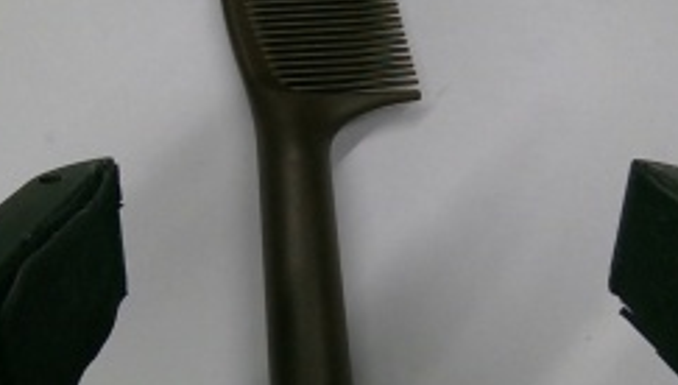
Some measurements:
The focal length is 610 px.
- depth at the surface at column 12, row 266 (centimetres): 7
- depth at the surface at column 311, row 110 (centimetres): 16
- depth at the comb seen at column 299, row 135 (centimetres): 15
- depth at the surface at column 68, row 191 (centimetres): 9
